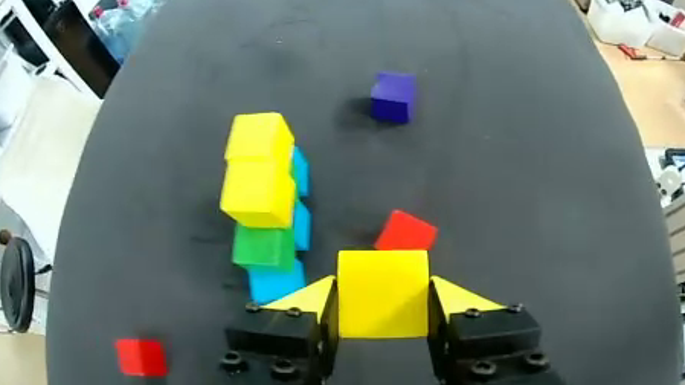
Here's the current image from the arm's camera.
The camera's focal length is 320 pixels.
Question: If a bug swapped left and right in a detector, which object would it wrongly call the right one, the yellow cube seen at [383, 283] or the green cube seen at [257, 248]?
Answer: the green cube

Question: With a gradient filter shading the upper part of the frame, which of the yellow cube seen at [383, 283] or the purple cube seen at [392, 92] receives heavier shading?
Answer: the purple cube

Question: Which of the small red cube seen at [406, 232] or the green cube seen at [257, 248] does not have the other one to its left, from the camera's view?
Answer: the green cube

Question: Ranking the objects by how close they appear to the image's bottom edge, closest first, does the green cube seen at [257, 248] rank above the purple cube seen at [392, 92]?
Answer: yes

